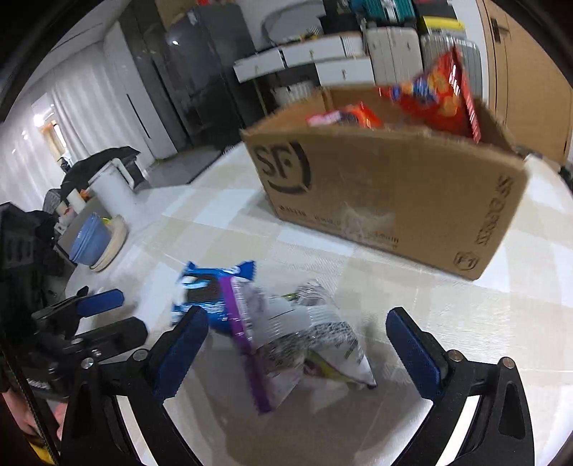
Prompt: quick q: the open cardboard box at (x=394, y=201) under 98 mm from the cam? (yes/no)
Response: No.

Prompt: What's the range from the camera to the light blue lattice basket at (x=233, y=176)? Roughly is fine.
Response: I'd need a view that shows the light blue lattice basket, and this one doesn't.

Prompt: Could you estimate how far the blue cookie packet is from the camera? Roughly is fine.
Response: Looking through the camera, the blue cookie packet is about 167 mm away.

